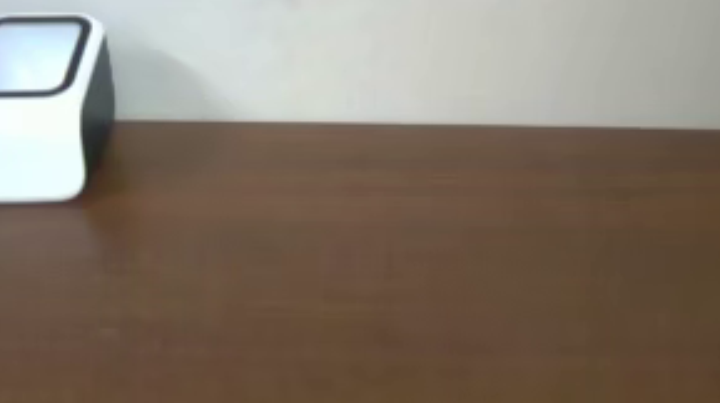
The camera depth at point (409,322) is 40.8 cm.
Along the camera's viewing axis, point (242,257) is 46.5 cm out.
A straight line from point (394,352) to point (626,339) would be 11.5 cm long.
Point (205,148) is at a depth of 59.9 cm.
